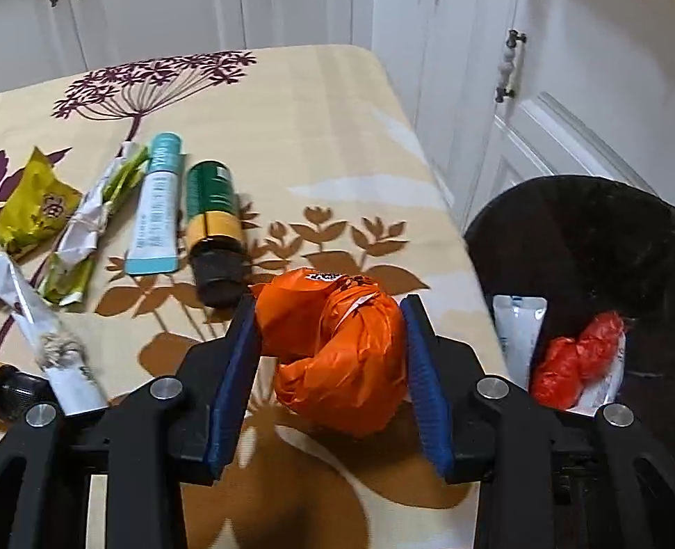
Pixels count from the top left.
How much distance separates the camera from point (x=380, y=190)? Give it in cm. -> approx. 20.5 cm
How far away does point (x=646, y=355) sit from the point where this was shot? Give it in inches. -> approx. 12.3 in
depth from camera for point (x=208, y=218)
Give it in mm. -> approx. 165 mm
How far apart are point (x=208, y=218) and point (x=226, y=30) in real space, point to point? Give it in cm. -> approx. 99.0 cm
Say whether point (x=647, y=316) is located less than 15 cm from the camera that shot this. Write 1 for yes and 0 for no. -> 0
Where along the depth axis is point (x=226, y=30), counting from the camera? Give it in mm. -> approx. 929 mm
